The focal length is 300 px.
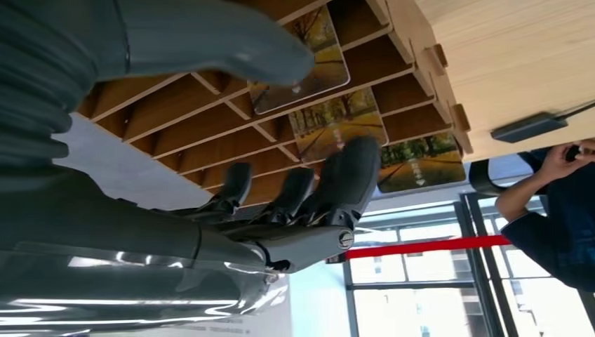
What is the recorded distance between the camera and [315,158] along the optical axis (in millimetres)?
203

